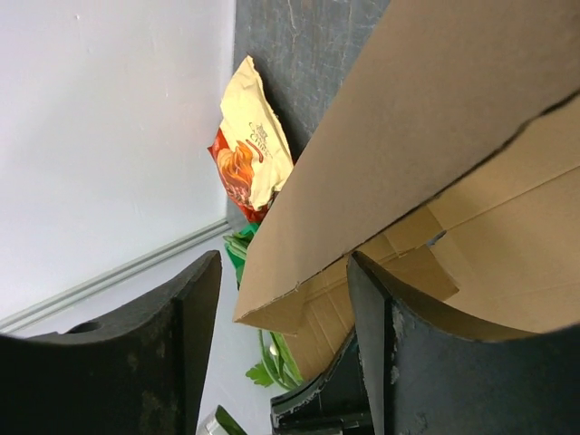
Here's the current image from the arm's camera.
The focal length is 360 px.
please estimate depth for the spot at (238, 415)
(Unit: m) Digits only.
0.766
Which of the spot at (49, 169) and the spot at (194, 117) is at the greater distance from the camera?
spot at (194, 117)
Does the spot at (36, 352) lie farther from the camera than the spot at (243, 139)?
Nope.
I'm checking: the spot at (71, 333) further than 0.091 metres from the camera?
Nope.
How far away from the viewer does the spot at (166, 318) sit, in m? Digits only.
0.084
